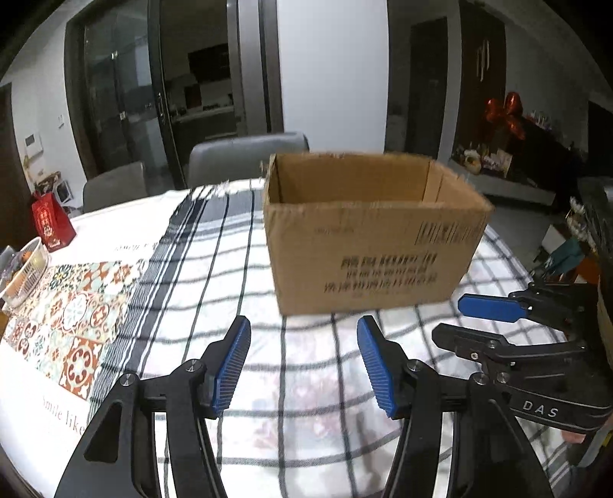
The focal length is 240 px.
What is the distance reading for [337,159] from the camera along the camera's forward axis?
11.49 inches

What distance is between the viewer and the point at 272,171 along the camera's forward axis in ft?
0.846

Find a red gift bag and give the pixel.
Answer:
[52, 222]

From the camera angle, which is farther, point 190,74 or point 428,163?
point 190,74

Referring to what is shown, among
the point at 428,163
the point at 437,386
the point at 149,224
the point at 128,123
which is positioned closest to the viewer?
the point at 437,386

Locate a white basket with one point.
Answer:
(23, 272)

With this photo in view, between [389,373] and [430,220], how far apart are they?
0.159 m

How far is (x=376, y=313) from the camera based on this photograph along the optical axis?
281 millimetres

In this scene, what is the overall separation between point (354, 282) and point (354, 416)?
0.139m

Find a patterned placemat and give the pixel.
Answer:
(73,310)

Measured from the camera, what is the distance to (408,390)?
2.71 inches

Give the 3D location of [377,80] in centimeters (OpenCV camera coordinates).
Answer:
(41.0, -99.4, 97.4)

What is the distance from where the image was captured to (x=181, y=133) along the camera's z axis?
2.678 meters

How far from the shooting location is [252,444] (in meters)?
0.170

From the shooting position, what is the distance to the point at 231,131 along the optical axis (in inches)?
109.07

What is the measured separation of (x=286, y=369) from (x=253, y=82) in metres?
1.475

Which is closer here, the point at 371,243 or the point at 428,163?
the point at 371,243

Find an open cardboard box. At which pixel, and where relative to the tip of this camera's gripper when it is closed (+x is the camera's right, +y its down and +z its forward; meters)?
(372, 245), offset (0.062, -0.048, 0.077)

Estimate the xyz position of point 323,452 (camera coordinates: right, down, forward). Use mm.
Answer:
(18, 178, 165)

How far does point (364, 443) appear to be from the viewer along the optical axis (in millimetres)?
168

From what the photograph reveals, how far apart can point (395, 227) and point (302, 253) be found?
8.6 centimetres
